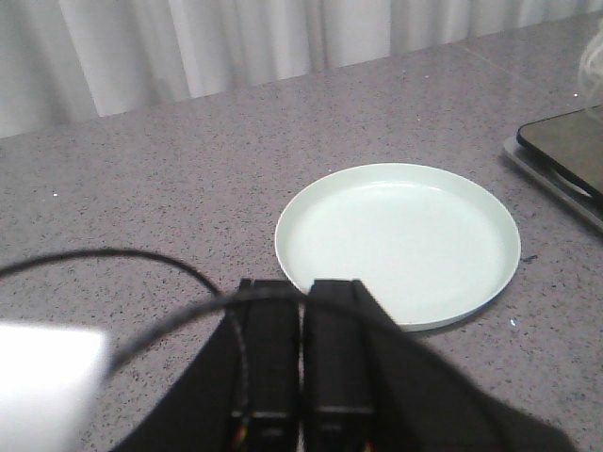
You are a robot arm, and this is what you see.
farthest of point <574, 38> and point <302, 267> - Point <574, 38>.
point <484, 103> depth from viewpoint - 54.2 centimeters.
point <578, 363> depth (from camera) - 27.5 centimeters.
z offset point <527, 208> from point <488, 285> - 6.7 centimeters.
